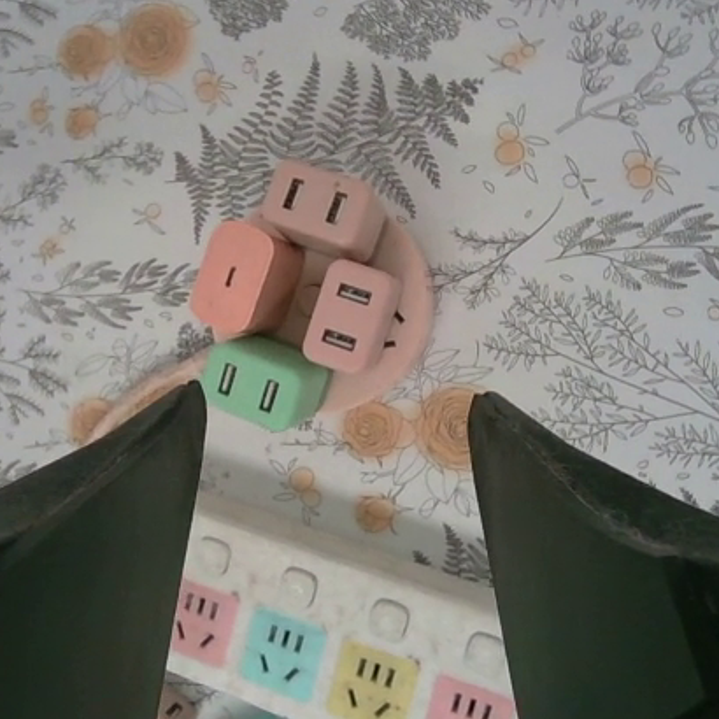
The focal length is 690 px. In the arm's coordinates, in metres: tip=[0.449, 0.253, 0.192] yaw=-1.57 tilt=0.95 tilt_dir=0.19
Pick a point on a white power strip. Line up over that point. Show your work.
White power strip: at (341, 618)
Where the gripper would land: (437, 378)
Offset right in the picture ≈ -0.038 m
Offset up in the picture ≈ -0.104 m
Picture right, in the arm's axes = (cos(yaw), sin(yaw)) = (cos(-1.57), sin(-1.57)) = (0.001, -1.000)
Picture up, in the arm's axes = (-sin(yaw), cos(yaw)) = (1.000, 0.001)
Move = offset right × picture right + offset up × picture up = -0.038 × (0.001, -1.000) + (-0.104) × (1.000, 0.001) = (-0.104, 0.038) m
Goal = tip + move = (0.449, 0.253) + (-0.104, 0.038) = (0.345, 0.291) m
Length of the move = √((-0.104)² + 0.038²) = 0.111 m
Lined up before the move (within 0.02 m)? 0.111 ≥ 0.02, so no
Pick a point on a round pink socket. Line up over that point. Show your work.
Round pink socket: at (407, 320)
Where the gripper would land: (437, 378)
Offset right in the picture ≈ -0.010 m
Offset up in the picture ≈ 0.026 m
Picture right, in the arm's axes = (cos(yaw), sin(yaw)) = (cos(-1.57), sin(-1.57)) = (0.001, -1.000)
Picture up, in the arm's axes = (-sin(yaw), cos(yaw)) = (1.000, 0.001)
Move = offset right × picture right + offset up × picture up = -0.010 × (0.001, -1.000) + 0.026 × (1.000, 0.001) = (0.026, 0.010) m
Goal = tip + move = (0.449, 0.253) + (0.026, 0.010) = (0.475, 0.263) m
Length of the move = √(0.026² + 0.010²) = 0.028 m
Lined up before the move (within 0.02 m)? 0.028 ≥ 0.02, so no
